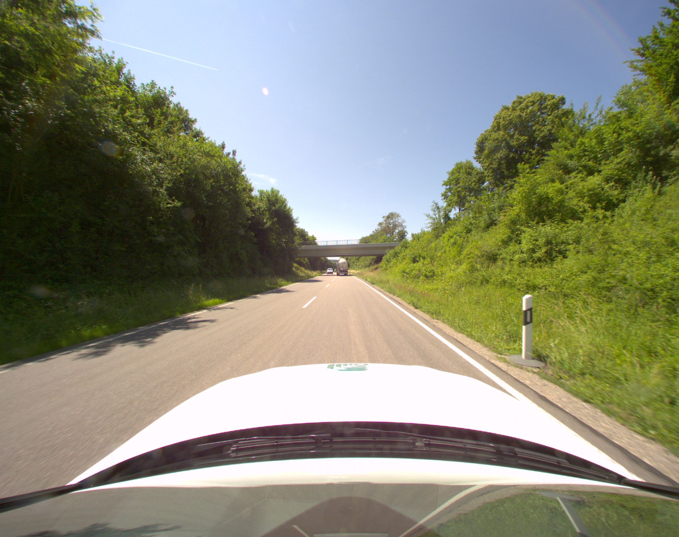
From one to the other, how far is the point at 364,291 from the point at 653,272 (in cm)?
1202

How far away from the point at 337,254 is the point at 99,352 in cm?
5687

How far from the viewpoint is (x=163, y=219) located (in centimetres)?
1521

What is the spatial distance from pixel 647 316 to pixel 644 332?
0.49 meters

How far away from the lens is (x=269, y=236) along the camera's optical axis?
3309 cm

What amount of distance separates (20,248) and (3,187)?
188cm

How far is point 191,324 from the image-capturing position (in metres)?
7.51

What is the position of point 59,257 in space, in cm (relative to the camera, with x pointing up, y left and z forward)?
(36, 1051, 938)

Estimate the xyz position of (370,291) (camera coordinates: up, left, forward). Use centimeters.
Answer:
(-160, -167, 1658)

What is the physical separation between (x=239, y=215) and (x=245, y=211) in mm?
3438

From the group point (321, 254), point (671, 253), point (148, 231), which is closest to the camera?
point (671, 253)

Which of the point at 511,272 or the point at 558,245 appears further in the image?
the point at 511,272

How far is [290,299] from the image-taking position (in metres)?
13.4

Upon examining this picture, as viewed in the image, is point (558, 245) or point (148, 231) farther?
point (148, 231)

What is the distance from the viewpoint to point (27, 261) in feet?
27.8

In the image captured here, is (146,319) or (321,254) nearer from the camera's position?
(146,319)

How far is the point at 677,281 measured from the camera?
5.70 metres

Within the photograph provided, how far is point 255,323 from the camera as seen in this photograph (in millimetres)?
7365

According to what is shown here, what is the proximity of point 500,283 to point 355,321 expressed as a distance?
8.31 meters

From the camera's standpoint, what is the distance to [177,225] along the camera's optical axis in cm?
1639

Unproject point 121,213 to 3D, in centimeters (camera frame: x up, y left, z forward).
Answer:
(235, 985, 1125)

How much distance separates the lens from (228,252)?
22.9m

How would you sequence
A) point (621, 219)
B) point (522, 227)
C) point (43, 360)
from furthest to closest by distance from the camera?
point (522, 227) > point (621, 219) > point (43, 360)
